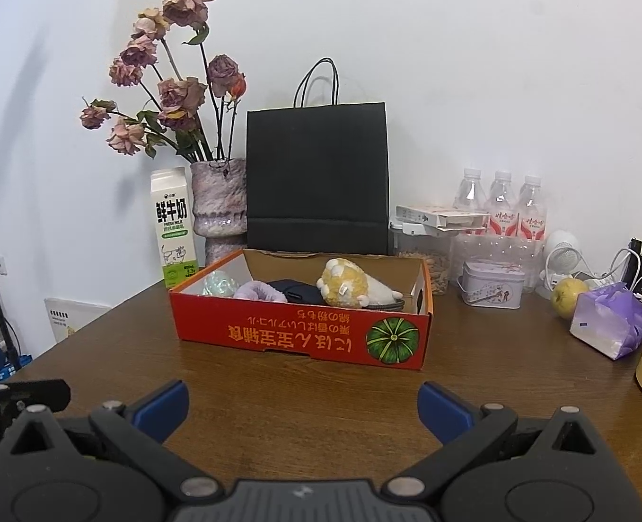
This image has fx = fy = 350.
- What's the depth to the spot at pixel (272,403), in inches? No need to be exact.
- 13 in
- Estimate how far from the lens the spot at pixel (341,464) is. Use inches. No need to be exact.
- 10 in
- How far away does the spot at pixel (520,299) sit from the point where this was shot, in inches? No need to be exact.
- 22 in
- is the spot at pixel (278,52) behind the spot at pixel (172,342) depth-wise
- yes
